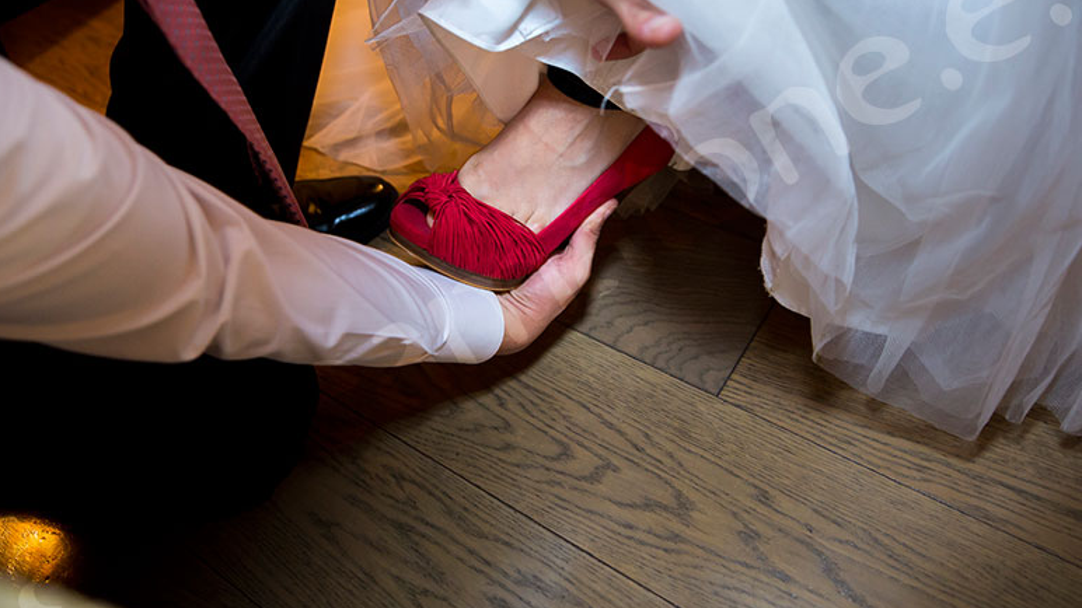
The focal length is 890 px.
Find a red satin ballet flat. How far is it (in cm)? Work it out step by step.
Pixel: (501, 234)
Opposite edges: (400, 245), (672, 156)
Apparent size = √((672 − 400)² + (245 − 156)²) = 286 px
Physical size ≈ 22.3 cm
Depth = focal length × physical size ÷ apparent size = 890 × 22.3 ÷ 286 = 69.4 cm
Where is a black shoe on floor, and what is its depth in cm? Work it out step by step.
Pixel: (346, 205)
Opposite edges: (297, 201), (391, 210)
Apparent size = √((391 − 297)² + (210 − 201)²) = 94 px
Physical size ≈ 8.6 cm
Depth = focal length × physical size ÷ apparent size = 890 × 8.6 ÷ 94 = 81.4 cm
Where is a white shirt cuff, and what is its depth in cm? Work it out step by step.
Pixel: (467, 321)
Opposite edges: (439, 273), (484, 360)
Apparent size = √((484 − 439)² + (360 − 273)²) = 98 px
Physical size ≈ 6.9 cm
Depth = focal length × physical size ÷ apparent size = 890 × 6.9 ÷ 98 = 62.7 cm
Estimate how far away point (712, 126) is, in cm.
53.0
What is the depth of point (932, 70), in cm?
51.0
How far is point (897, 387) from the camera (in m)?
0.634
